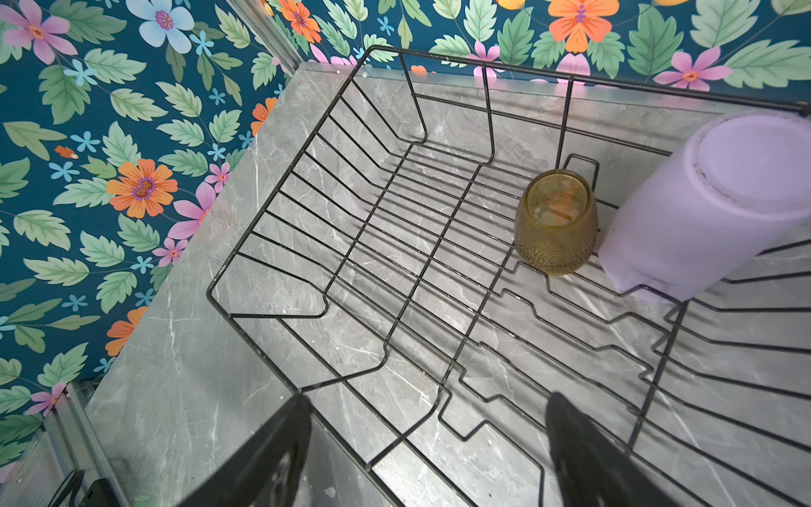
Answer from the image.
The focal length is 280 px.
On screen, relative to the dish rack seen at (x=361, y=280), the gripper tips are lower.
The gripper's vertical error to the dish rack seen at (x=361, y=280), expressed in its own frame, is 4.9 inches down.
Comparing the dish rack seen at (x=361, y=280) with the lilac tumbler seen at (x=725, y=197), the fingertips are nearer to the lilac tumbler.
